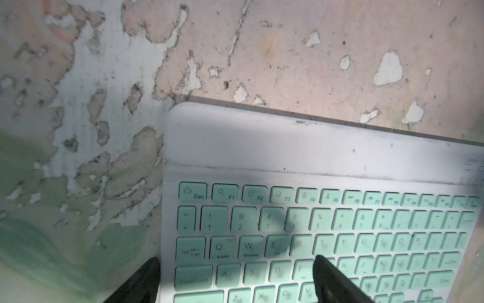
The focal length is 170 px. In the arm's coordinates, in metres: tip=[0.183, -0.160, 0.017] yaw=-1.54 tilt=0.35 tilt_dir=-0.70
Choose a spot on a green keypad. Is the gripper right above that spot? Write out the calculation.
Green keypad: at (281, 194)
Spot straight below the gripper: (237, 248)
Error right in the image ≈ 0.027 m
Error up in the image ≈ 0.029 m
Image right, in the arm's axes = (cos(yaw), sin(yaw)) = (cos(-1.54), sin(-1.54)) = (0.031, -1.000)
Image up, in the arm's axes = (-sin(yaw), cos(yaw)) = (1.000, 0.031)
Move = error right × image right + error up × image up = 0.027 × (0.031, -1.000) + 0.029 × (1.000, 0.031) = (0.030, -0.026) m
Goal = tip + move = (0.183, -0.160) + (0.030, -0.026) = (0.213, -0.186) m
Length of the move = √(0.030² + (-0.026)²) = 0.040 m
Lined up (within 0.02 m)? 0.040 ≥ 0.02, so no
